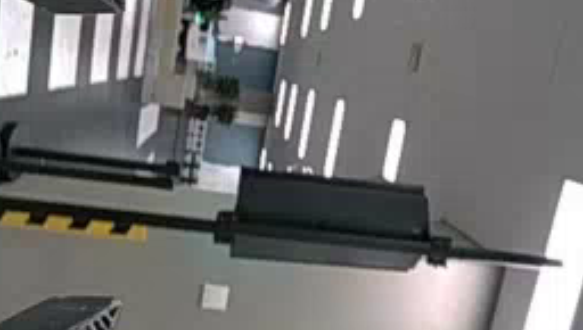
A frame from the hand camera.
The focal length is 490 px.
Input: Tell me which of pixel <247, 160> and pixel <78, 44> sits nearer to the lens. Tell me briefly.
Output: Pixel <78, 44> is closer to the camera.
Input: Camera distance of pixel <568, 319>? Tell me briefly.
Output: 216 cm.
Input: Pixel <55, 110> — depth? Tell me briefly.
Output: I'd say 305 cm.
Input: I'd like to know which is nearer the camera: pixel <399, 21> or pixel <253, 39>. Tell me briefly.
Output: Pixel <399, 21>.
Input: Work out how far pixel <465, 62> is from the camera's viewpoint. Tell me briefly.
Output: The camera is 339 cm from pixel <465, 62>.
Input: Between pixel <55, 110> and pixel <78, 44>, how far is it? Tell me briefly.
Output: ~53 cm
